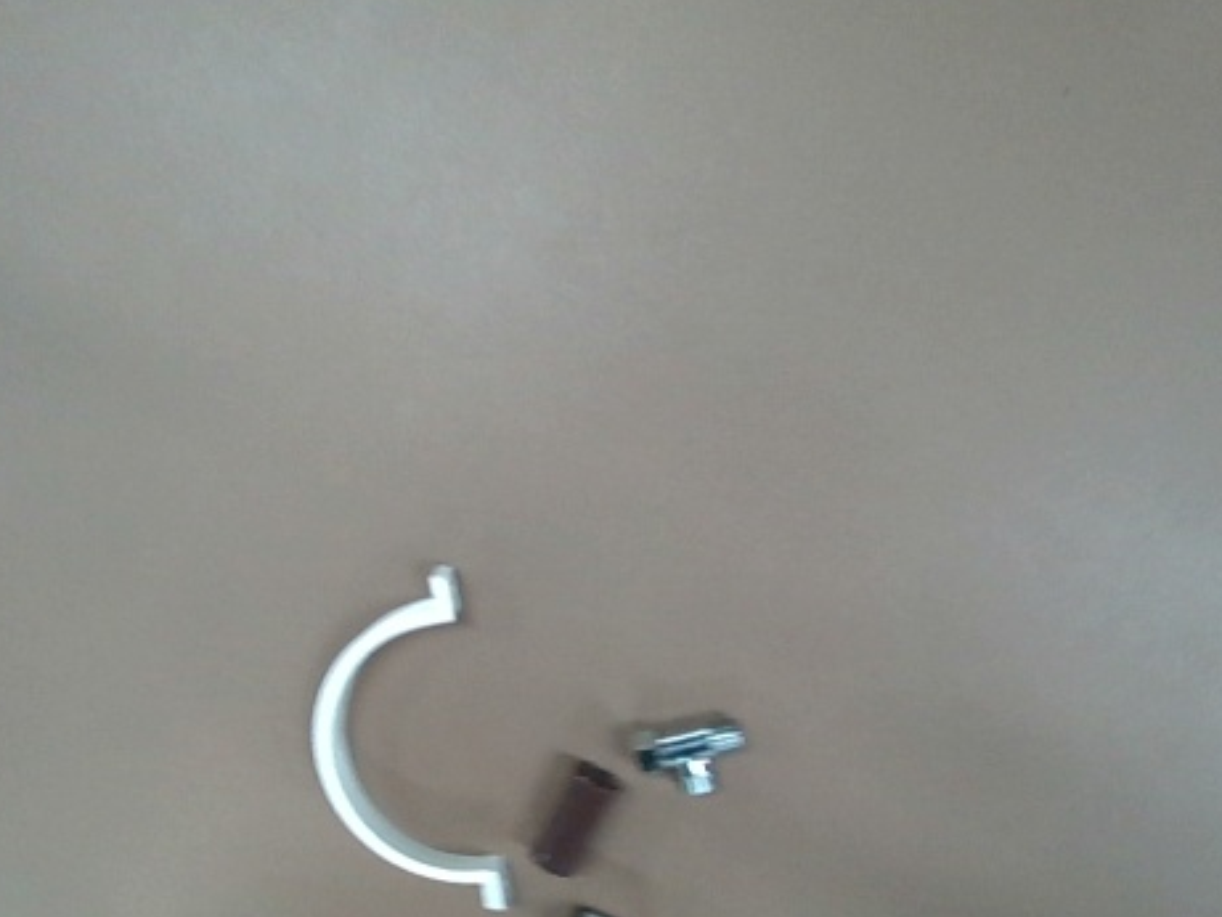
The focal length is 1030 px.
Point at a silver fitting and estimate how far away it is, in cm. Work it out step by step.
Location: (685, 746)
Edges: (634, 755), (724, 755)
Size in pixels = 724 − 634 = 90 px
Physical size ≈ 5.0 cm
Distance = focal length × physical size / size in pixels = 1030 × 5.0 / 90 = 57.2 cm
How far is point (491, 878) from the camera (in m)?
0.591
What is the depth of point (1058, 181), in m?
0.522
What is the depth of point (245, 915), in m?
0.631
